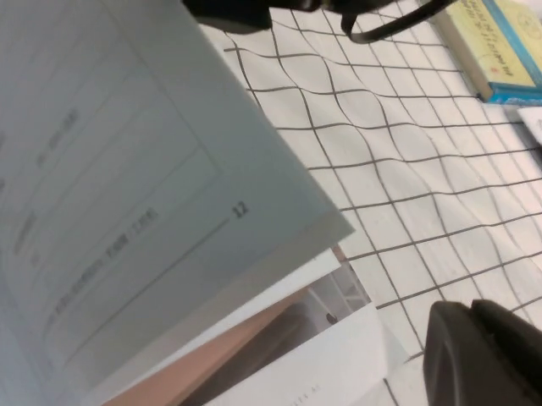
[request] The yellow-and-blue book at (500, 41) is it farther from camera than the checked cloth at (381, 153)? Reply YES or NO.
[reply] YES
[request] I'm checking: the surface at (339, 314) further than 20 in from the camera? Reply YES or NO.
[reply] NO
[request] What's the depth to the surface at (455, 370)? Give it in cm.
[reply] Maybe 9.0 cm.
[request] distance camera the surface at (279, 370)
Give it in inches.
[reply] Somewhere near 12.6 in.
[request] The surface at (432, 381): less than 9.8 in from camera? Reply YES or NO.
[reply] YES
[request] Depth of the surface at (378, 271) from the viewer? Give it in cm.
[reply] 41.0 cm.
